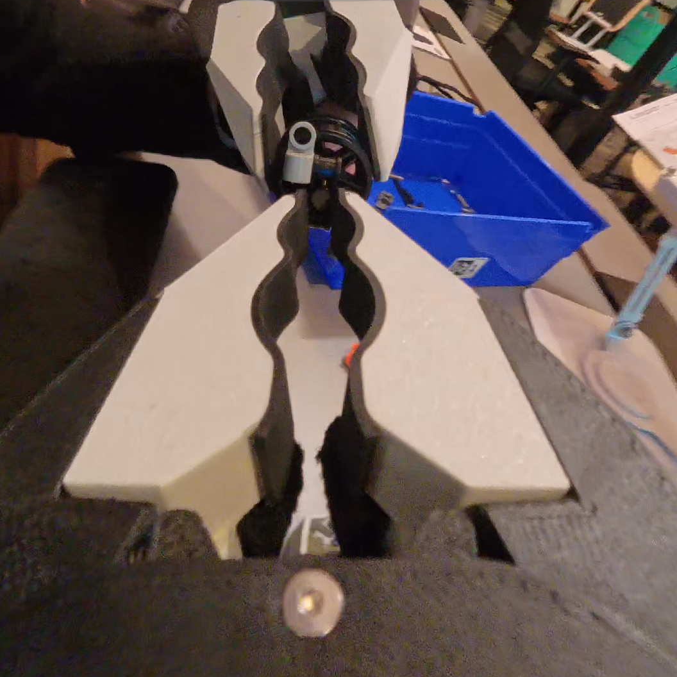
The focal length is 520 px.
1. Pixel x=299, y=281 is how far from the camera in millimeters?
426 mm
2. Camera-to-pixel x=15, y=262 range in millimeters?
301 mm
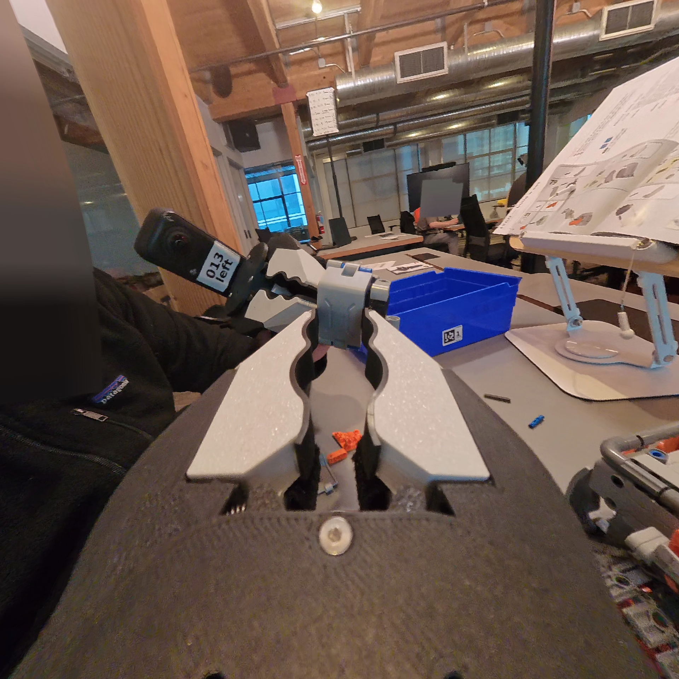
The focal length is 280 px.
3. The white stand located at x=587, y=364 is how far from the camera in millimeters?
402 mm
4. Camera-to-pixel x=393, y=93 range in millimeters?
4101 mm
